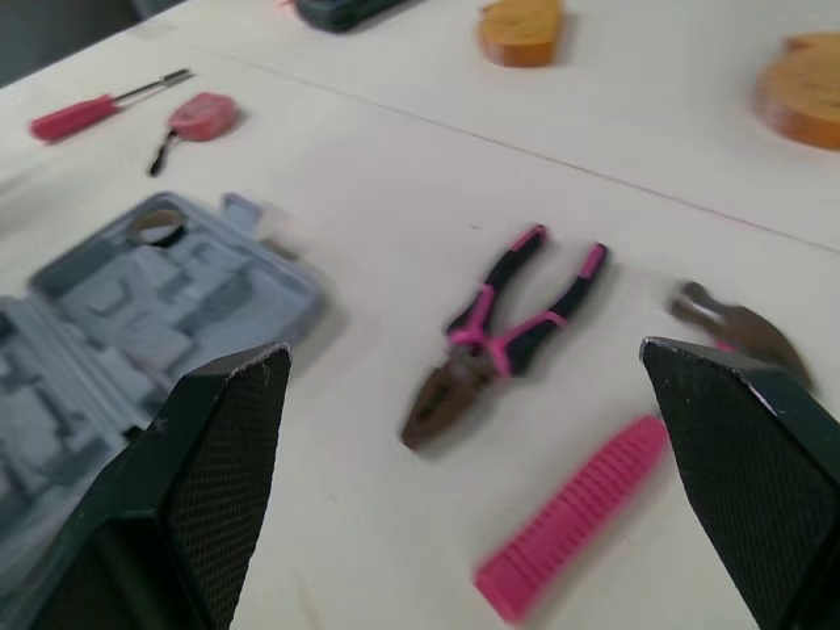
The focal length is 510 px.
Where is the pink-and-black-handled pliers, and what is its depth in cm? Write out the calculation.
Location: (486, 357)
Edges: (463, 313), (530, 364)
Span in pixels = √((530 − 463)² + (364 − 313)²) = 84 px
Physical span ≈ 4.4 cm
Distance from the camera = focal length × physical span / span in pixels = 510 × 4.4 / 84 = 26.7 cm
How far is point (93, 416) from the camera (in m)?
0.264
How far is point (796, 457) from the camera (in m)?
0.061
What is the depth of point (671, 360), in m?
0.092
